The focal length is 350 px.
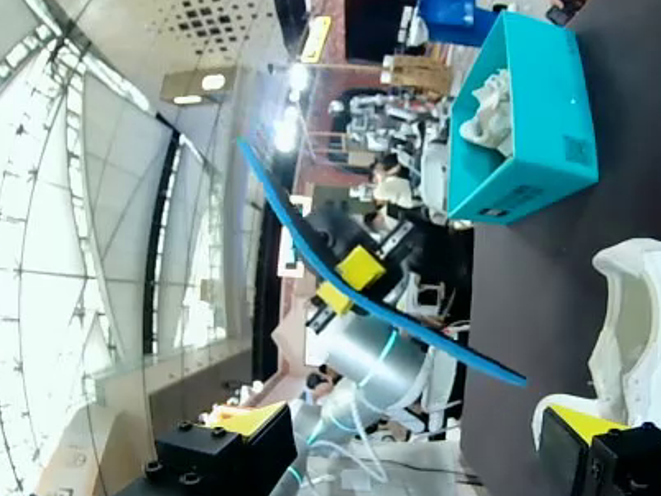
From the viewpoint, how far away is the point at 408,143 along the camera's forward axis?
492.4 cm

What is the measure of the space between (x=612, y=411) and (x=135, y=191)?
22.200ft

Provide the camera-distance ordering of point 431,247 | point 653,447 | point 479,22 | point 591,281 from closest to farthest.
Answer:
point 653,447 < point 591,281 < point 431,247 < point 479,22

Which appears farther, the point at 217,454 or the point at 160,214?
the point at 160,214

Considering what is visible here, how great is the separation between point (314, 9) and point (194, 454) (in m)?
7.58

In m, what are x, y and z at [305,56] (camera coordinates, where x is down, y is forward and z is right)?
(-3.685, 6.004, -0.694)

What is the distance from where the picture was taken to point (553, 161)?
378mm

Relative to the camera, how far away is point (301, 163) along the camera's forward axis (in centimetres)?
736.4

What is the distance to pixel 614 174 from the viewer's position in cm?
33.7

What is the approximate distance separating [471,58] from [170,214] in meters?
5.90

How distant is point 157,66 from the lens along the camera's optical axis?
569.0cm

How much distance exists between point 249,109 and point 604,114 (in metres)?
7.25

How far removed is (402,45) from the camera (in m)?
5.88

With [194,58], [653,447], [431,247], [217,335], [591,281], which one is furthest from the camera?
[217,335]

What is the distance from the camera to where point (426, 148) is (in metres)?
4.49

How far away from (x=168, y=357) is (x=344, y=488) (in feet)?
20.52

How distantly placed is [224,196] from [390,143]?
4.00m

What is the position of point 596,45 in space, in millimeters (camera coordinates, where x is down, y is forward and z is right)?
(-341, 352, 378)

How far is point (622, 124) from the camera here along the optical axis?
31.3 centimetres

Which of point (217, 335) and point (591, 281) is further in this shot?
point (217, 335)

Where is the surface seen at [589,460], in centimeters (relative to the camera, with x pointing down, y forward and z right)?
(5.3, 5.6, 6.2)

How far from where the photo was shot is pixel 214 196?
7.29 metres

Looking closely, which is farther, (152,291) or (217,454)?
(152,291)
